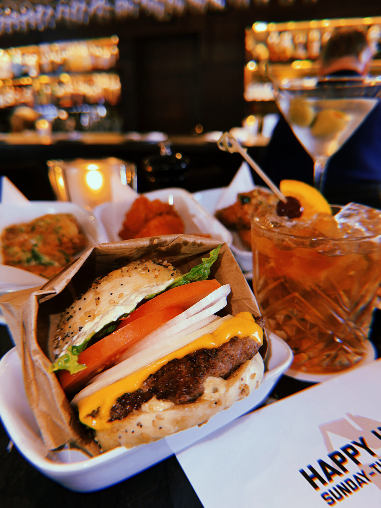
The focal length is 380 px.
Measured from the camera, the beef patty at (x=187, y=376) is 7.3 in away.
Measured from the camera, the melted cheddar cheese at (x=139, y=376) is 7.4 in away.
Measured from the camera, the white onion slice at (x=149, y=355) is 7.8 in away.
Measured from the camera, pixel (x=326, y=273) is 9.5 in away.
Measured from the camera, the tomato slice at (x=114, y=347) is 8.1 in away.
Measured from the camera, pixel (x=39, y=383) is 7.4 in away.
